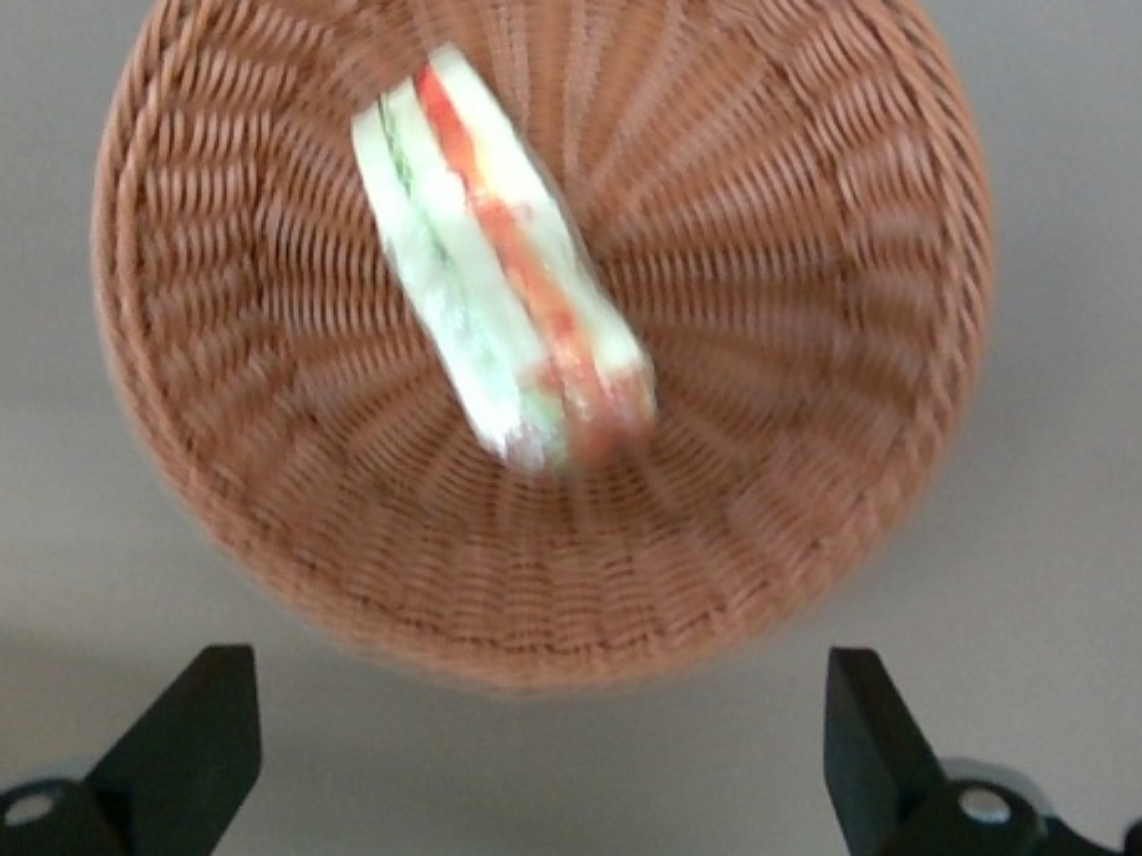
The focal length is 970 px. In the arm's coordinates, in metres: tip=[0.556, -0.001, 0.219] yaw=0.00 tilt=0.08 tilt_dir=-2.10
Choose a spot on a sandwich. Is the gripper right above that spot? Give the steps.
Sandwich: at (496, 297)
Spot straight below the gripper: (587, 464)
Offset right in the picture ≈ -0.025 m
Offset up in the picture ≈ 0.043 m
Picture right, in the arm's axes = (cos(yaw), sin(yaw)) = (cos(0.00), sin(0.00)) = (1.000, 0.000)
Picture up, in the arm's axes = (-sin(yaw), cos(yaw)) = (0.000, 1.000)
Move = offset right × picture right + offset up × picture up = -0.025 × (1.000, 0.000) + 0.043 × (0.000, 1.000) = (-0.025, 0.043) m
New position = tip + move = (0.556, -0.001) + (-0.025, 0.043) = (0.531, 0.042) m
Length of the move = √((-0.025)² + 0.043²) = 0.050 m
Lined up (within 0.02 m)? 0.050 ≥ 0.02, so no
